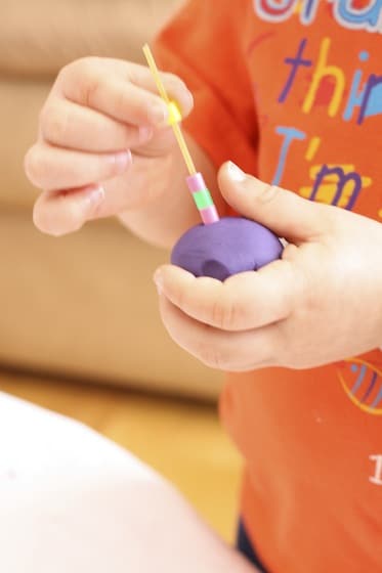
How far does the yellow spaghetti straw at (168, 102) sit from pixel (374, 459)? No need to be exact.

17 centimeters.

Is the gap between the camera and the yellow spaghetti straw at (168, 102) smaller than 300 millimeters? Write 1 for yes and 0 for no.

0

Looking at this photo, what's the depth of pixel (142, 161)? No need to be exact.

48 centimeters.

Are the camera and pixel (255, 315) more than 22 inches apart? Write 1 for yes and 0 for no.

0

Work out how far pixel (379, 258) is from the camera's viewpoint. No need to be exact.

38 centimeters.

